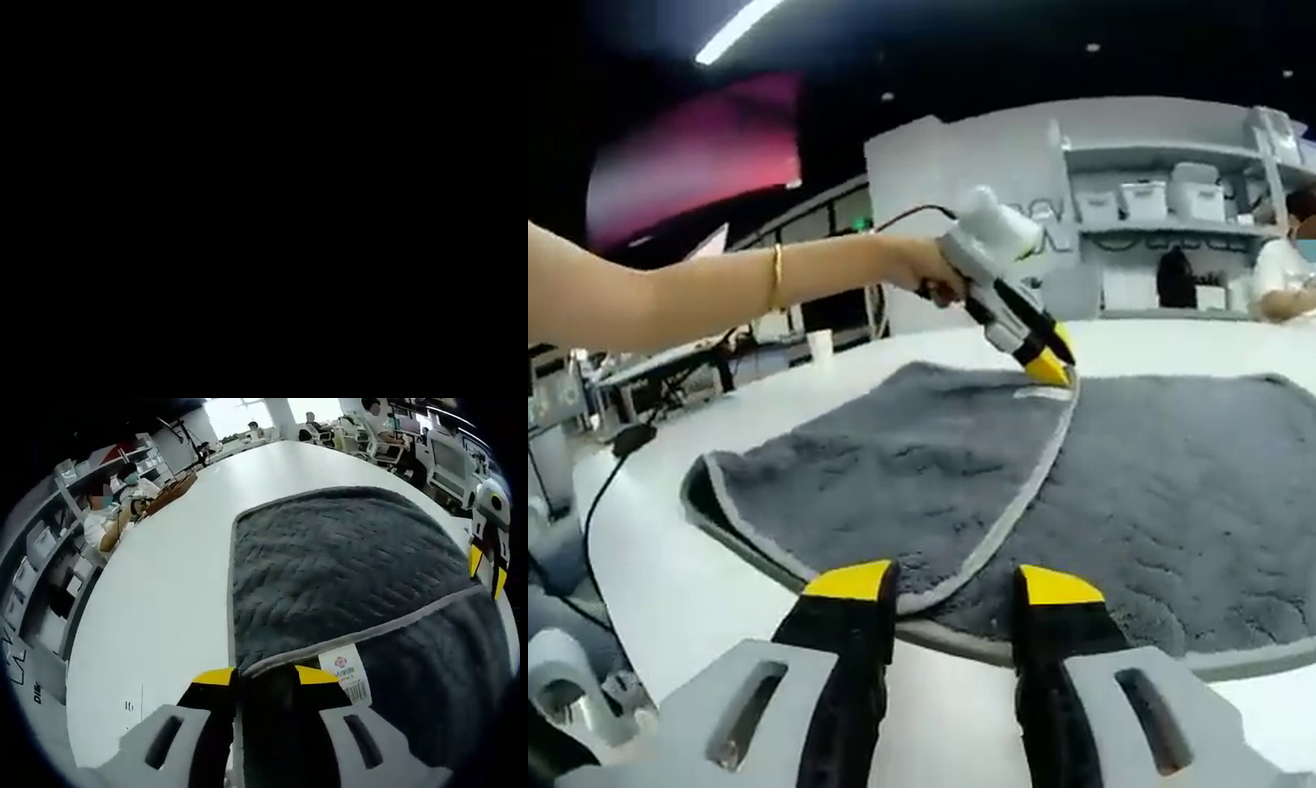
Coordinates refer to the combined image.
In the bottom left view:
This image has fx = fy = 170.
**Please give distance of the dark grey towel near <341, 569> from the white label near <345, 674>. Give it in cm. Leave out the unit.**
10

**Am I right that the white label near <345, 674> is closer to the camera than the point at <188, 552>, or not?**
Yes.

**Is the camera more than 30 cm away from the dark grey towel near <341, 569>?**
No.

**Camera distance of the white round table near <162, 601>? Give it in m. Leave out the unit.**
0.24

